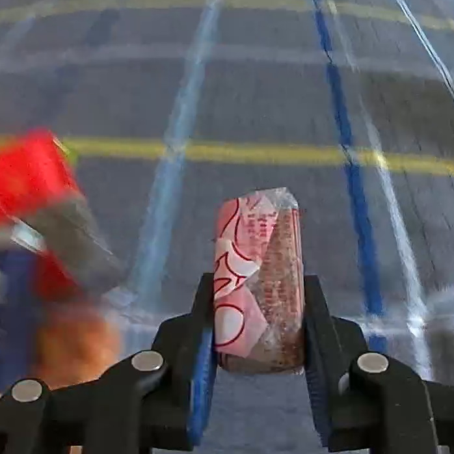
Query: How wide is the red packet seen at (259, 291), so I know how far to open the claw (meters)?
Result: 0.023 m
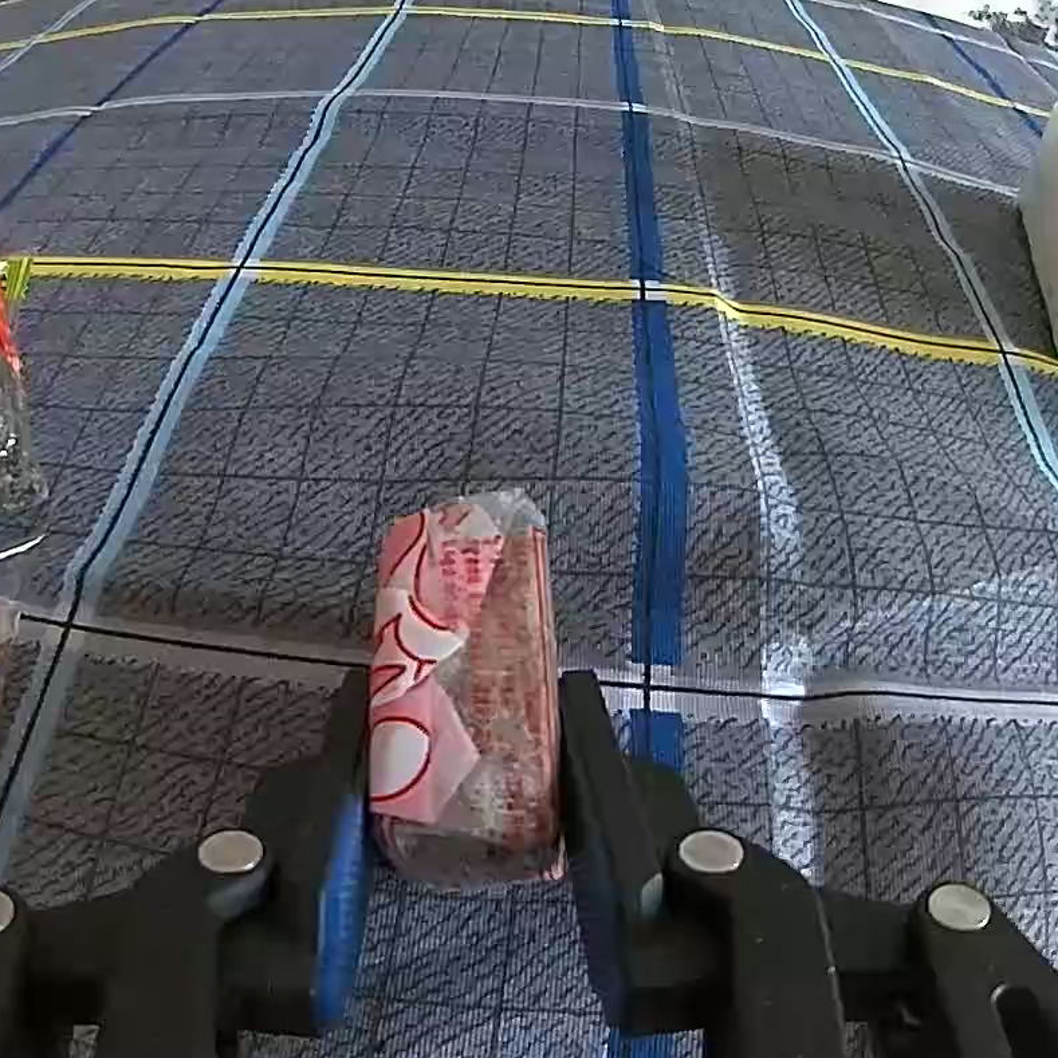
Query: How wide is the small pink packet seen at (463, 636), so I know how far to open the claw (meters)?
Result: 0.023 m
